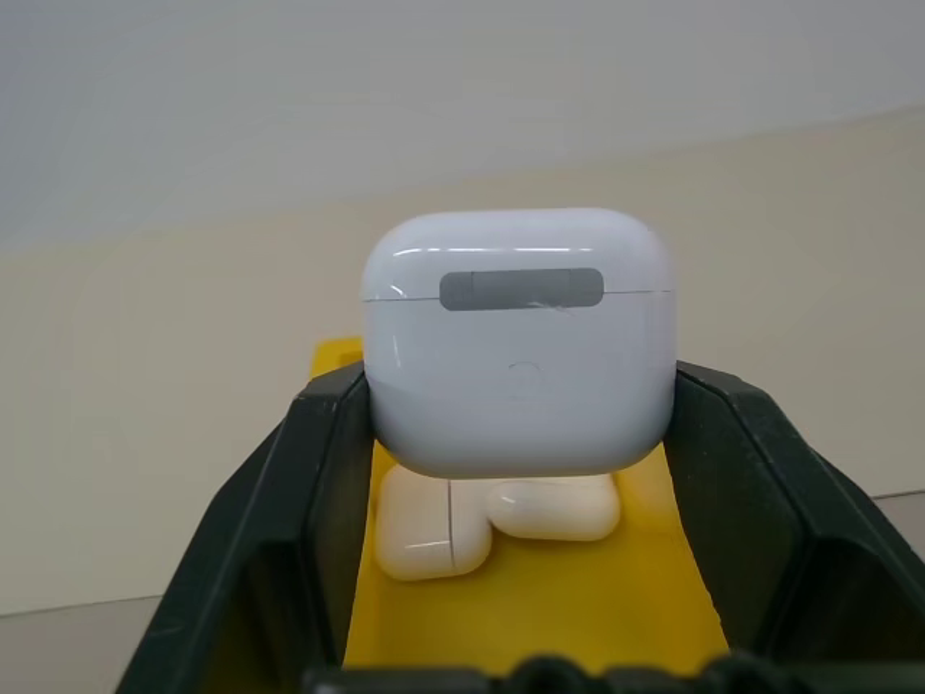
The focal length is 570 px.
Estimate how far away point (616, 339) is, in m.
0.084
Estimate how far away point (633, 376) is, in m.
0.085
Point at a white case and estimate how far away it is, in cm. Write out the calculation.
Location: (519, 340)
Opposite edges: (364, 348), (676, 339)
Apparent size = sqrt((676 - 364)^2 + (348 - 339)^2) = 312 px
Physical size ≈ 4.8 cm
Depth = focal length * physical size / apparent size = 570 * 4.8 / 312 = 8.8 cm
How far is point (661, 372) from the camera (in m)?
0.086
